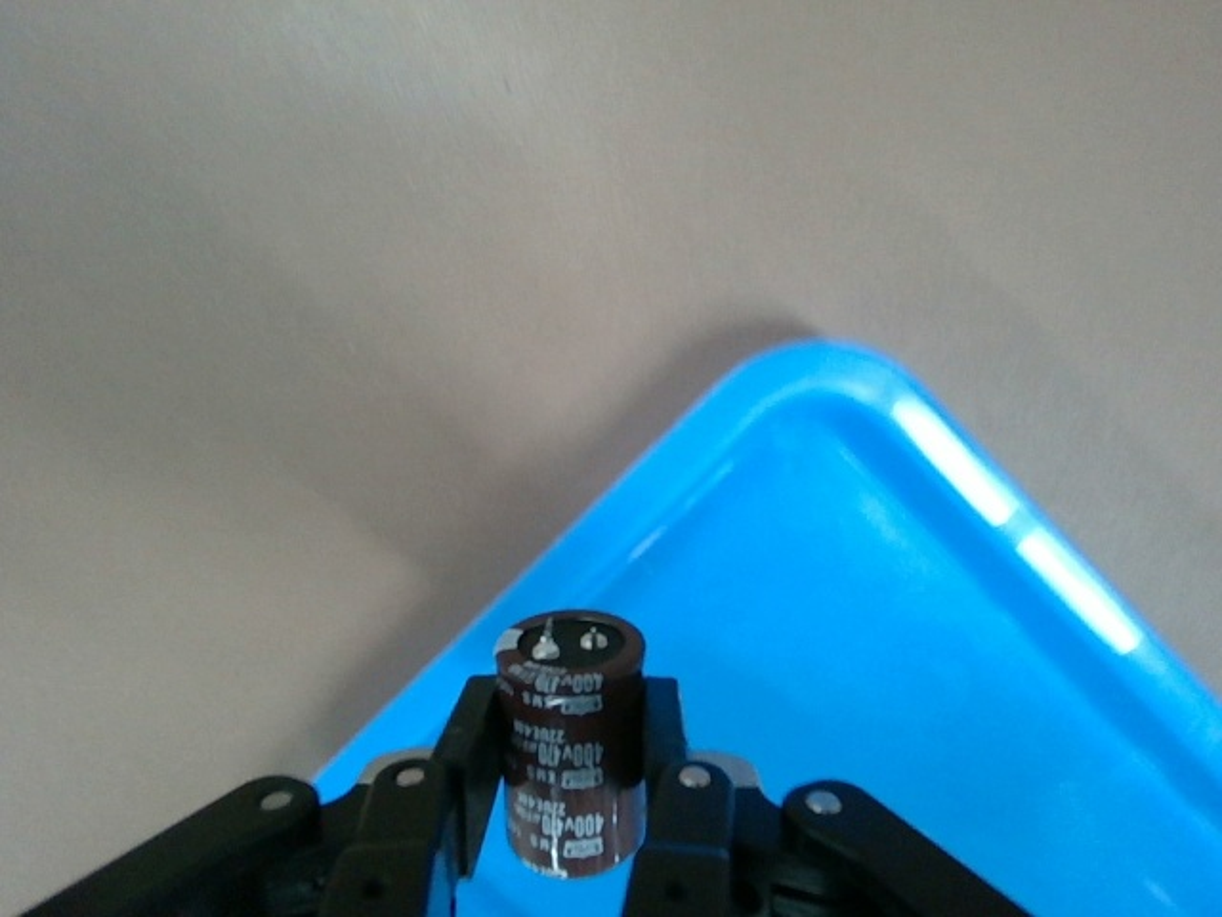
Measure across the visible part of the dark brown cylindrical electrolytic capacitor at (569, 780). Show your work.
Physical span: about 5.3 cm
Endpoints: (569, 610), (569, 877)
Span in the image = 877 - 610 = 267 px
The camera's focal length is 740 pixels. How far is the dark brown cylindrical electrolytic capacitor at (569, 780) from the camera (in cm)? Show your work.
Depth = focal length * physical span / span in the image = 740 * 5.3 / 267 = 14.7 cm
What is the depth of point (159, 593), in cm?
24.8
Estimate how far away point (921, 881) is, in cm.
9.3
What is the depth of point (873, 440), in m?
0.21
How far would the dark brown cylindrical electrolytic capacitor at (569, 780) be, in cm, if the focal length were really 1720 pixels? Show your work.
Depth = focal length * physical span / span in the image = 1720 * 5.3 / 267 = 34.1 cm
